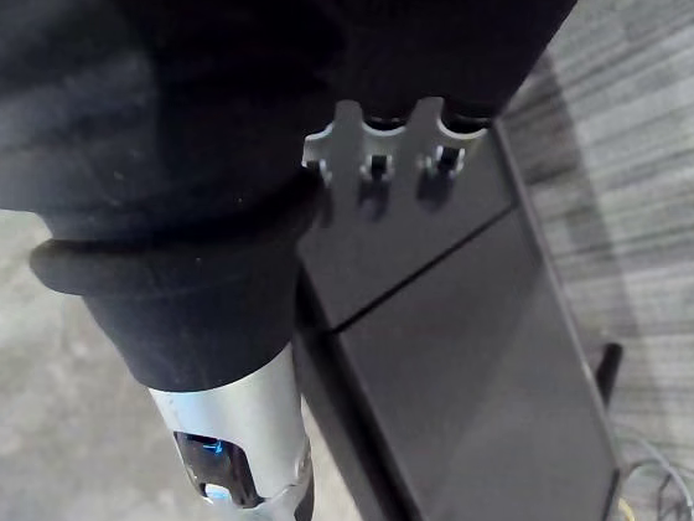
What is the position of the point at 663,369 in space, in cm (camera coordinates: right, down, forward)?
(48.4, 16.6, 57.7)

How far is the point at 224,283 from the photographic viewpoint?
60mm

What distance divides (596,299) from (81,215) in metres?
0.700

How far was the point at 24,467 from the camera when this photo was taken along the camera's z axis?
294 millimetres

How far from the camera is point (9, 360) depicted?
11.12 inches

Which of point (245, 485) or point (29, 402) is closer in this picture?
point (245, 485)

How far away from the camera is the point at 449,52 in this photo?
0.078 metres

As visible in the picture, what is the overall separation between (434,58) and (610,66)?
21.37 inches

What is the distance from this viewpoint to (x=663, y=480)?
64.8cm

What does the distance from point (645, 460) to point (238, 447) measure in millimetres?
854

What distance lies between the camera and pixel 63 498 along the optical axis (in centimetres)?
30.9

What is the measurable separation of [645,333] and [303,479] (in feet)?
2.210

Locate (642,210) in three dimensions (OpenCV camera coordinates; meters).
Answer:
(0.402, -0.068, 0.517)

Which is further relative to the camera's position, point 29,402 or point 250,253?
point 29,402

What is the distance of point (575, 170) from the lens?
1.797 ft

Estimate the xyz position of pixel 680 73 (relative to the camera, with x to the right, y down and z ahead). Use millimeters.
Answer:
(389, -217, 438)

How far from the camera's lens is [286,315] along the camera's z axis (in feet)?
0.241

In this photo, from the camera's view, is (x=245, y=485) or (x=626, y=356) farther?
(x=626, y=356)

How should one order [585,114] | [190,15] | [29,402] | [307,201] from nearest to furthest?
[190,15], [307,201], [29,402], [585,114]

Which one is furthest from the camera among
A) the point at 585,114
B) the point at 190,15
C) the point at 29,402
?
the point at 585,114

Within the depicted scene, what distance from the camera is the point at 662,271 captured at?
20.87 inches

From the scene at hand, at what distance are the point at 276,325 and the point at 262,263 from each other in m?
0.015
